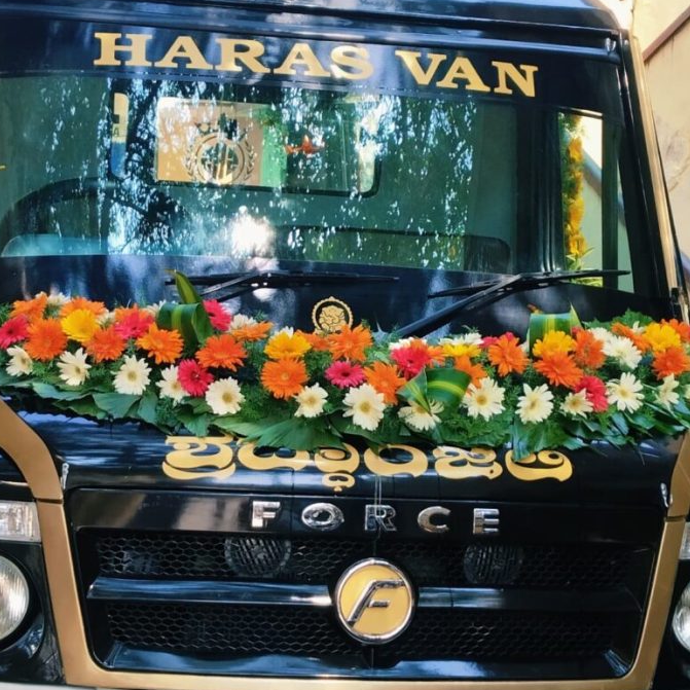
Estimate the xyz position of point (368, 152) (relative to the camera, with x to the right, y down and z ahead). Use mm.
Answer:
(71, -578, 4157)

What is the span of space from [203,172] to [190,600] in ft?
4.58

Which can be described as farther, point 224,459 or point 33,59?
point 33,59

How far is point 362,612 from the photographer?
3160mm

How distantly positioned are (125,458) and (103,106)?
52.1 inches

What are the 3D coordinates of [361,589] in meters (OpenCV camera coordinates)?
(0.04, 0.56, 3.17)

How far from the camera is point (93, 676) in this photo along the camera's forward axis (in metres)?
3.02

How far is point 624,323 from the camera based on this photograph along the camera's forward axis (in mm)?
3959

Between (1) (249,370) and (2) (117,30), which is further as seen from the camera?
(2) (117,30)

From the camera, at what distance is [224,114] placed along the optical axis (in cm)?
404

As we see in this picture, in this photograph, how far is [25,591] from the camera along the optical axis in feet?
9.94

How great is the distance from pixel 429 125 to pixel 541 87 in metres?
0.39

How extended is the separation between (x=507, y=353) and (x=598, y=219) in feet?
3.14

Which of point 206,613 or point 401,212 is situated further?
point 401,212

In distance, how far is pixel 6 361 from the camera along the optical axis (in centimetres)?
333

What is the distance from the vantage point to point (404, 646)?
3223mm

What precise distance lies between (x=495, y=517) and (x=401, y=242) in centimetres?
114

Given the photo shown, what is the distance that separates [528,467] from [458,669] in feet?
1.63

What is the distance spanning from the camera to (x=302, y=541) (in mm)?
3159

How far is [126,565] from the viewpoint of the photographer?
10.2 ft

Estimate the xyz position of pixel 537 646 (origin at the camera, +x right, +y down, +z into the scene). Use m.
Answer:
(0.46, 0.72, 3.36)
